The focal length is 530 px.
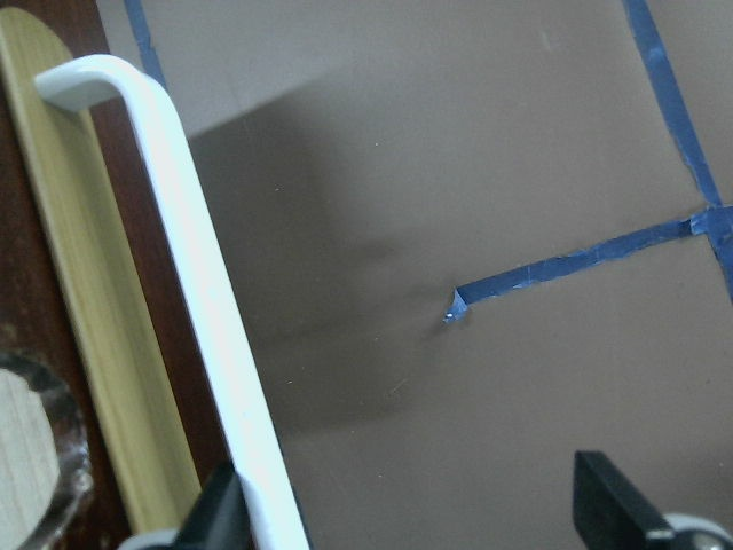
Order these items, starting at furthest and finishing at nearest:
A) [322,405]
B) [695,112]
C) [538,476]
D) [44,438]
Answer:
[322,405] > [538,476] > [695,112] > [44,438]

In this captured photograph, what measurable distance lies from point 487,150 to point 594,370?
11.6cm

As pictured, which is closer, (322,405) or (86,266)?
(86,266)

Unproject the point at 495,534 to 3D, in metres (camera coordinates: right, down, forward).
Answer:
(0.060, 0.129, 0.260)

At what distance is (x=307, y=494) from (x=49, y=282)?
0.19 meters

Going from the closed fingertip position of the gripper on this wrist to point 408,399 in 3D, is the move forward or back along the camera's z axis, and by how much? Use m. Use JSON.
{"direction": "forward", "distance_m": 0.109}

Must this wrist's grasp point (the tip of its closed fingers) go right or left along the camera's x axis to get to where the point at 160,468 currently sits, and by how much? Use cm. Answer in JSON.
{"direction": "left", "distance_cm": 7.1}

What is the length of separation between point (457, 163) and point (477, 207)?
0.079 ft

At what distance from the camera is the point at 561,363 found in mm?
250

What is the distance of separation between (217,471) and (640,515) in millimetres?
100

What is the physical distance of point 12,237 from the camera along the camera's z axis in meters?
0.14

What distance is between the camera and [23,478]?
0.14 meters

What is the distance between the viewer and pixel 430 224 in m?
0.26

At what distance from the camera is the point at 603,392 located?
0.25 m

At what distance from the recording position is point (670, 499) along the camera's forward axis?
0.24 m

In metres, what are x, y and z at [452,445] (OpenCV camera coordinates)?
(0.040, 0.087, 0.264)

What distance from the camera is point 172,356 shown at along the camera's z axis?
0.17 metres

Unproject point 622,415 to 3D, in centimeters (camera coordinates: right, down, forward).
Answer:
(11.5, 6.7, 24.4)

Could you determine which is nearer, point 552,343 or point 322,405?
point 552,343

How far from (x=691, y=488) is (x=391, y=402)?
0.14m

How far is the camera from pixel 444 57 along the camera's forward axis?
0.26 metres

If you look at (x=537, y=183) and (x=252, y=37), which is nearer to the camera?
(x=537, y=183)

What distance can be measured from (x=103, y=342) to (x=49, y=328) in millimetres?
14

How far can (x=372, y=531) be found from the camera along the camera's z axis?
0.903ft

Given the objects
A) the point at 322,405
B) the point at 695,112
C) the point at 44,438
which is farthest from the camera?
the point at 322,405

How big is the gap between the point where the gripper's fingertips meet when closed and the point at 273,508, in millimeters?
45

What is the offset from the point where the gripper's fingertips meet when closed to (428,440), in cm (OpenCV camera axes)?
(1.7, 2.5, 10.7)
